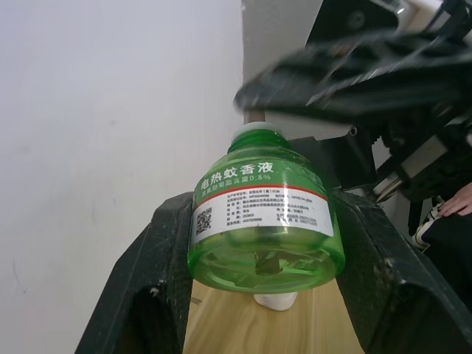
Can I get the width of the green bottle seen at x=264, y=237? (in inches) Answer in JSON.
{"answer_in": 1.4}
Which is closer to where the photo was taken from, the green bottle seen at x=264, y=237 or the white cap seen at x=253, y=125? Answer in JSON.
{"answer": "green bottle"}
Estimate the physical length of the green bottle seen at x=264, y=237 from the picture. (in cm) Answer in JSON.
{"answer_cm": 5.2}
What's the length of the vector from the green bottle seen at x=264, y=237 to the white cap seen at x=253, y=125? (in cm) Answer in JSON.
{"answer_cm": 4.2}
